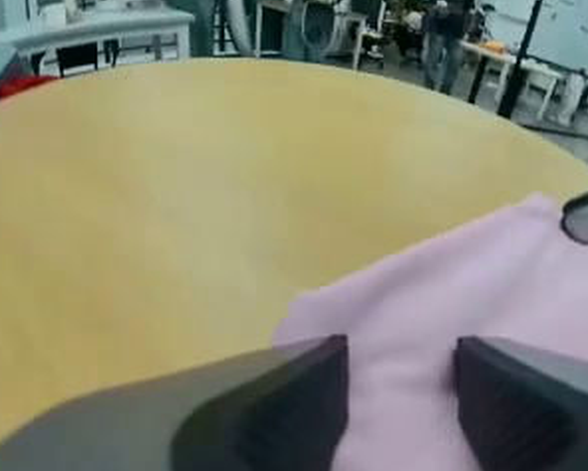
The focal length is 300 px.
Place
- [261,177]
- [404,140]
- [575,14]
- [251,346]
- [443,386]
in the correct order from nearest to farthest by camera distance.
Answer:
[443,386] < [251,346] < [261,177] < [404,140] < [575,14]

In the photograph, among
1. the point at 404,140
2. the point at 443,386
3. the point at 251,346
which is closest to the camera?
the point at 443,386

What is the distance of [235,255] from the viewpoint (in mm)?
175

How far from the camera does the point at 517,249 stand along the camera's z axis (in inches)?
5.78

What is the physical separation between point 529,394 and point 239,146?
0.903 feet

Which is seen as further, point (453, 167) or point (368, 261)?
point (453, 167)

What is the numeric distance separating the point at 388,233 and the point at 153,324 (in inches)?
5.44

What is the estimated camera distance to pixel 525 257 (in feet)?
0.46

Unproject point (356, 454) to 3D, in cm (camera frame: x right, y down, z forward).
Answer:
(1.7, 8.1, 10.0)

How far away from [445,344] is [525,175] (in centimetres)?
24.8

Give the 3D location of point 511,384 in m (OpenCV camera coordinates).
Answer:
(0.052, 0.042, 0.061)

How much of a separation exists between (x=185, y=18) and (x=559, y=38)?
1947 mm

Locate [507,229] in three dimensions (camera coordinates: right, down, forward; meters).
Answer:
(0.136, 0.000, 0.160)

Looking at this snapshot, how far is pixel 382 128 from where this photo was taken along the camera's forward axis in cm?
32.0

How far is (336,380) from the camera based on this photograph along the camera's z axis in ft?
0.33

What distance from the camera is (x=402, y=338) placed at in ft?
0.38

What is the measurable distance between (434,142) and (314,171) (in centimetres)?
15.4

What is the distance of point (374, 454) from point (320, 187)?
0.17 m

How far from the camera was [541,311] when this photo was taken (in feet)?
0.38

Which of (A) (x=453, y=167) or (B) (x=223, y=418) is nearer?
(B) (x=223, y=418)

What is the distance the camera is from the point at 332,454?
0.323ft

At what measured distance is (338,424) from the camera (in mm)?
100

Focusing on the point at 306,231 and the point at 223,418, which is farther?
the point at 306,231
